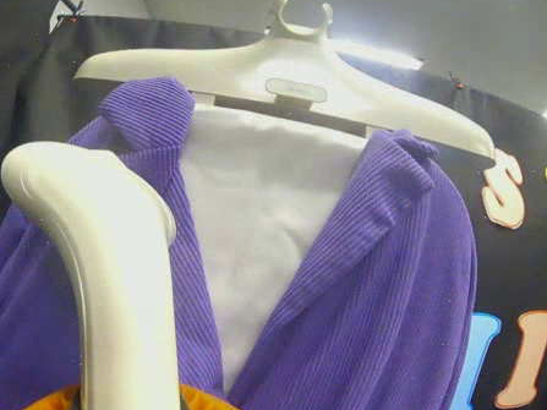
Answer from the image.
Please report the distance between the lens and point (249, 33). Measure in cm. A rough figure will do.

Looks like 102 cm.

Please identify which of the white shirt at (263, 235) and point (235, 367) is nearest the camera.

Pretty sure it's point (235, 367).

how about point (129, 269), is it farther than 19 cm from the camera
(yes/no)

No.

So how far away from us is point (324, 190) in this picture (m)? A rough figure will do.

Its depth is about 0.27 m.

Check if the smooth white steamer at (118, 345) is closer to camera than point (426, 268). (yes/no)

Yes.

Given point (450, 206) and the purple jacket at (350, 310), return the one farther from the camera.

Point (450, 206) is the farther one.

